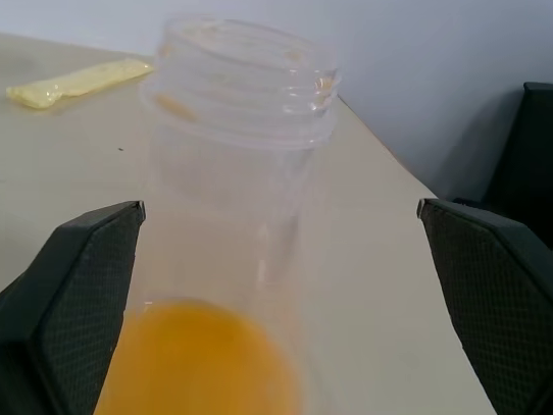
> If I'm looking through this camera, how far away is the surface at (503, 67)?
83.3 centimeters.
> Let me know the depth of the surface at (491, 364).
7.5 centimeters.
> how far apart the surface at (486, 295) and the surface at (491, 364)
1.2 centimeters.
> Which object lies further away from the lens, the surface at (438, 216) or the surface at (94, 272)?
The surface at (438, 216).
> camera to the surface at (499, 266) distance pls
7.2 centimeters.
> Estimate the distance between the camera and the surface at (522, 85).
86.2 centimeters.
